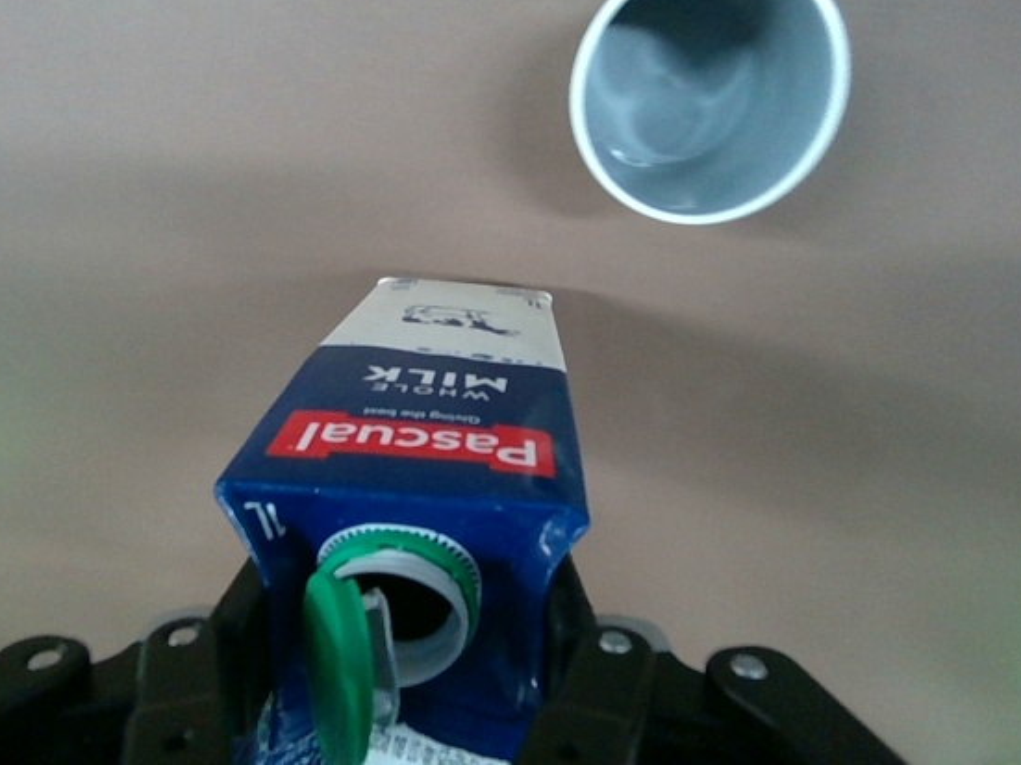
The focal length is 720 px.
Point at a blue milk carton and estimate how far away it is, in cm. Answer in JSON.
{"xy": [403, 497], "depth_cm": 12.1}
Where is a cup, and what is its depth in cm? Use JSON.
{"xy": [710, 65], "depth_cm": 30.1}
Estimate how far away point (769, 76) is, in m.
0.278
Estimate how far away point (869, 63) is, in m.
0.294
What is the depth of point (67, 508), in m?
0.443
